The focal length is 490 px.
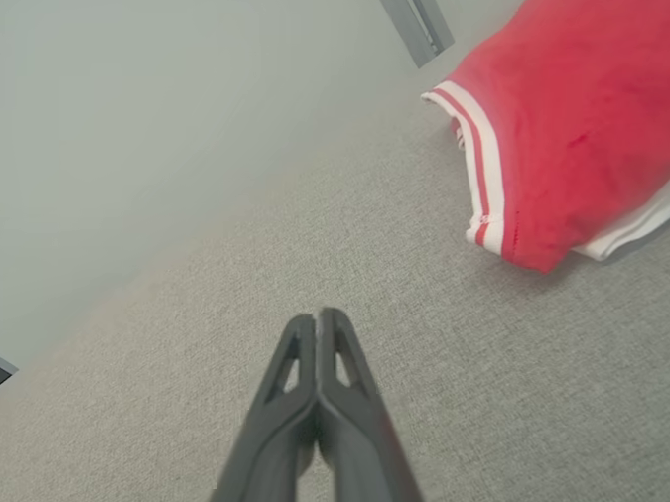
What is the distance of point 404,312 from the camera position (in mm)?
238

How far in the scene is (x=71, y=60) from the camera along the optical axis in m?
0.63

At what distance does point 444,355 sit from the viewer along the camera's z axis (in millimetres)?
210

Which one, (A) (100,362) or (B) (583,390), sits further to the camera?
(A) (100,362)

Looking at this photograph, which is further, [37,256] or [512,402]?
[37,256]

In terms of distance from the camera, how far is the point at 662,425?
0.494 feet

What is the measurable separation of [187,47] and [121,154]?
0.19 m

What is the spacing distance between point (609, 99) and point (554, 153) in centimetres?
3.0

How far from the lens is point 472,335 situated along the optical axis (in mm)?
208

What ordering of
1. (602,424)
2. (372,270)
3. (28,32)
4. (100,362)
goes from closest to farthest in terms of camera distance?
1. (602,424)
2. (372,270)
3. (100,362)
4. (28,32)

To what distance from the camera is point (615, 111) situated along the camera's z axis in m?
0.20

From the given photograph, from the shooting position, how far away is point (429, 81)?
1.363 ft

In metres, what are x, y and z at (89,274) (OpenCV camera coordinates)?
(-0.412, 0.040, 0.800)

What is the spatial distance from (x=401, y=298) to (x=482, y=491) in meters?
0.10

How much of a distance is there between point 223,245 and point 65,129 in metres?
0.43

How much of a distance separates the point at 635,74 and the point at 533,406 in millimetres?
136

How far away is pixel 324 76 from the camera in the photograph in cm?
71.6

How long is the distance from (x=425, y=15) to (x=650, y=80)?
571mm

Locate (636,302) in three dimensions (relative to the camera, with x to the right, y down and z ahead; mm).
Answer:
(108, 18, 179)

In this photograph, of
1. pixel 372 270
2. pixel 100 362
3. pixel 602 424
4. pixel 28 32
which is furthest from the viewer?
pixel 28 32

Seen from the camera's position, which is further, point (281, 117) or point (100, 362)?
point (281, 117)

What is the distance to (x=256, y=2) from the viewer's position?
649 mm

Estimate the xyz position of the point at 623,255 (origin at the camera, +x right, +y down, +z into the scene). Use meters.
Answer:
(0.112, 0.002, 0.194)
